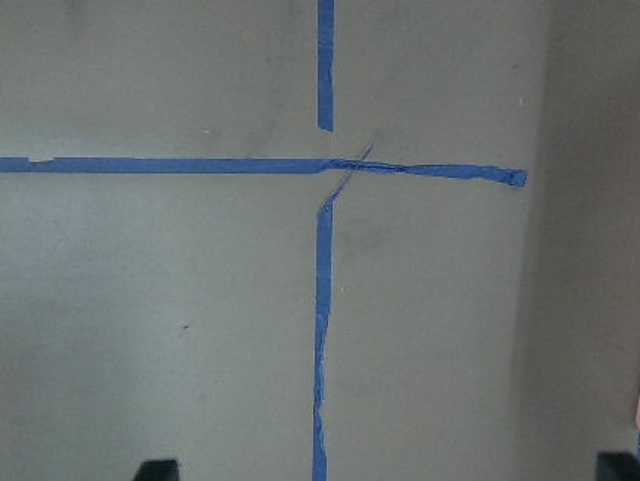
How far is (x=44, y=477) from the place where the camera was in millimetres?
474

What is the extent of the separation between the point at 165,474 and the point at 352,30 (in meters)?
0.344

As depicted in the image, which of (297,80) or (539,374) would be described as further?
(539,374)

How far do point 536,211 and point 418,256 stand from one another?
8.5 centimetres

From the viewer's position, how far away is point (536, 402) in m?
0.484

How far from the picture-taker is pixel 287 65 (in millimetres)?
430

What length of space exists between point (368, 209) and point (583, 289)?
16.1 centimetres

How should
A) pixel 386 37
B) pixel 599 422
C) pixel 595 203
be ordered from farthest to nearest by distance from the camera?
pixel 599 422 > pixel 595 203 > pixel 386 37

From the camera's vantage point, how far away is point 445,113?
1.449ft

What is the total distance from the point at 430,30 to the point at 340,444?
0.287 meters

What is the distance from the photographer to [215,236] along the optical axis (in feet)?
1.470

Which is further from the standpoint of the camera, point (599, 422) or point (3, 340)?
point (599, 422)

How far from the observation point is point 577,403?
1.596ft

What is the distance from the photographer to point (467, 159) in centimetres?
44.8

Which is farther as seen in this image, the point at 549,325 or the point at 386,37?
the point at 549,325

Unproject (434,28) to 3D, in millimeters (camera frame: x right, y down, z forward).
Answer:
(73, -135, 431)

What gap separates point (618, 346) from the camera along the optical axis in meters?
0.480

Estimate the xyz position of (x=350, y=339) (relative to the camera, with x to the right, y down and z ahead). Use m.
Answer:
(0.021, 0.067, 0.467)

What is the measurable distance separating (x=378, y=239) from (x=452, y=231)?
0.050m

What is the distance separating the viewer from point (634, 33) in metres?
0.438

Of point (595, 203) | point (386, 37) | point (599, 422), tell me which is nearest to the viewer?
point (386, 37)

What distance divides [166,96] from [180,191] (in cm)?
6.1

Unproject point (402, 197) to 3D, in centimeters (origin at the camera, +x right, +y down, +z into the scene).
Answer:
(5.4, -2.8, 45.0)
